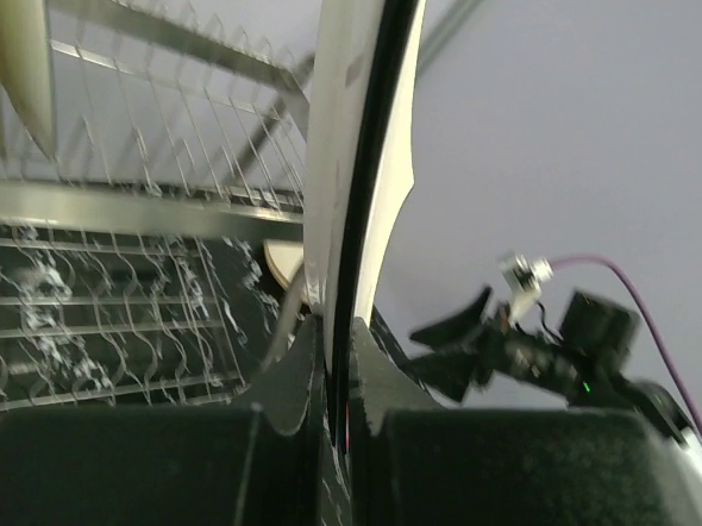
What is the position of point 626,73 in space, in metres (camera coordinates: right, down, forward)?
(0.413, -0.285, 0.692)

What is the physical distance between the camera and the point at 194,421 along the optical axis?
1.30 inches

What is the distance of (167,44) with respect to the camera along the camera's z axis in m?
0.45

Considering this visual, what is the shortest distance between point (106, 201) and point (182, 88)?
49.3cm

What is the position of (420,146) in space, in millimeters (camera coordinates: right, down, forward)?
(140, -233, 932)

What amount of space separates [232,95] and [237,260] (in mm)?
279

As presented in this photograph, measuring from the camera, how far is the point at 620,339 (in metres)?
0.48

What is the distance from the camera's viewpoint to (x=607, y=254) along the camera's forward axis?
73.2 centimetres

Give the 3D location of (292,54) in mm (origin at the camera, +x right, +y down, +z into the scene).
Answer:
(-95, -337, 744)

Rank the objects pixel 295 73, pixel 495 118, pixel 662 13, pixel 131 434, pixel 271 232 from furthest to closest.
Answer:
pixel 495 118, pixel 662 13, pixel 295 73, pixel 271 232, pixel 131 434

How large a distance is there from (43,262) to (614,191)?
0.83 meters

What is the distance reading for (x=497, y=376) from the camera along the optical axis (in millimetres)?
869

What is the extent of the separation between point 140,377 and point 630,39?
841mm

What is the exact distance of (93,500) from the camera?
0.03 metres

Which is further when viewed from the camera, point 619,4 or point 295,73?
point 619,4

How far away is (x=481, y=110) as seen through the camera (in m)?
0.85

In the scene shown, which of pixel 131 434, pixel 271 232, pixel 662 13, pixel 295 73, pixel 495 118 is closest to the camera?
pixel 131 434

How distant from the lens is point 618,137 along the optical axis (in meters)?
0.71

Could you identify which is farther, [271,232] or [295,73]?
[295,73]

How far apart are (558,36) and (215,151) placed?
0.61m

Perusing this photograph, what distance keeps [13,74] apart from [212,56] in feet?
0.94

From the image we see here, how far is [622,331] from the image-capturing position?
0.48 metres
